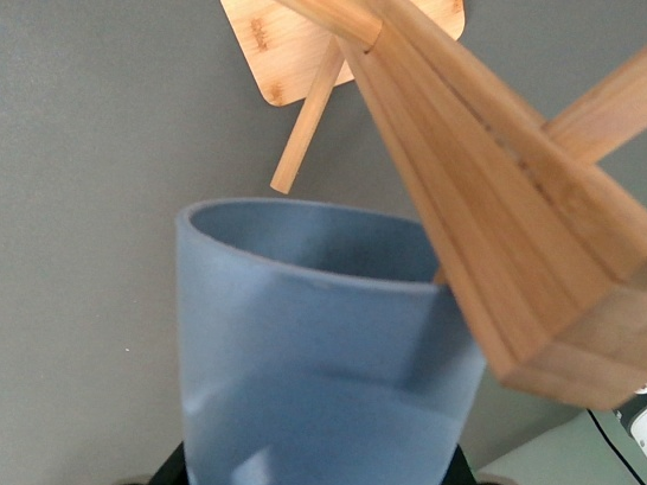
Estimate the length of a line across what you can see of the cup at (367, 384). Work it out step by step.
Actual size ~ 6.8 cm
Opposite edges: (180, 384), (478, 384)
Size in pixels = 478 - 180 = 298 px
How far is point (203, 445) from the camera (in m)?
0.106
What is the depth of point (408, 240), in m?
0.144
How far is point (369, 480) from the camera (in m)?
0.098
